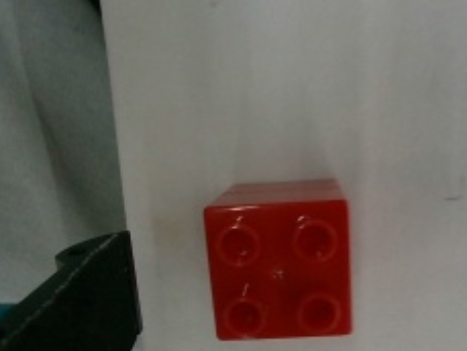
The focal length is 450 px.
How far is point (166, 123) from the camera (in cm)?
12.8
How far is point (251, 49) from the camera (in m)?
0.124
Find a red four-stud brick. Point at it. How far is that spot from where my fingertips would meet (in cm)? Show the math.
Where the fingertips would meet: at (332, 256), depth ≈ 11.2 cm
Red four-stud brick: at (278, 260), depth ≈ 9.7 cm
Ahead = object depth − fingertip depth = 9.7 − 11.2 = -1.5 cm
Right of the fingertips ≈ -1.3 cm
Down from the fingertips ≈ 0.0 cm
Distance = √(ahead² + right² + down²) = √((-1.5)² + (-1.3)² + 0.0²) = 2.0 cm
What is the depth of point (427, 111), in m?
0.129
